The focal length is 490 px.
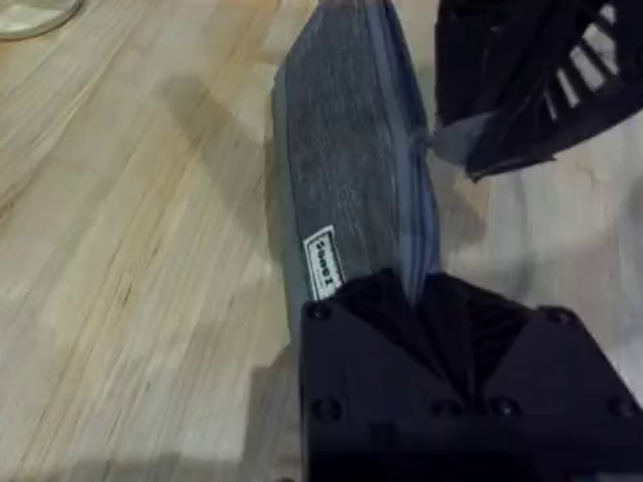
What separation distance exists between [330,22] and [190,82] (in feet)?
0.381

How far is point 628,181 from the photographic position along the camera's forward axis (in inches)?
14.50

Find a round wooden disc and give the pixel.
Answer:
(0, 14)

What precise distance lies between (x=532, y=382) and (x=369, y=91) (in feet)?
0.504

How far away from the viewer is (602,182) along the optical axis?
0.362 meters

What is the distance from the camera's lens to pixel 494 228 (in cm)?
32.5

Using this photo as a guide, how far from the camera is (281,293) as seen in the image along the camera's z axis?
27.3 centimetres

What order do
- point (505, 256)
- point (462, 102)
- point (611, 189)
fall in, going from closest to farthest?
point (462, 102) < point (505, 256) < point (611, 189)

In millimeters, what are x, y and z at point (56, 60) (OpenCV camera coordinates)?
(-179, -122, 321)

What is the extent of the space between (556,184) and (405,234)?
0.198 meters

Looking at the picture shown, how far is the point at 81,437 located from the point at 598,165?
14.86 inches

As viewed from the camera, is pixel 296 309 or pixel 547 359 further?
pixel 296 309

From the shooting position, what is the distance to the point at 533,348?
0.403ft

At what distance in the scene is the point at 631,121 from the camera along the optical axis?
40.1cm

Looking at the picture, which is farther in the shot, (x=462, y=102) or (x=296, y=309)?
(x=296, y=309)

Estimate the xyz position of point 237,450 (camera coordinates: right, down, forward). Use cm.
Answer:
(-4.0, 10.0, 23.0)

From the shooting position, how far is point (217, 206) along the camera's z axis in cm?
29.1

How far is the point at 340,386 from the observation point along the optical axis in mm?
111
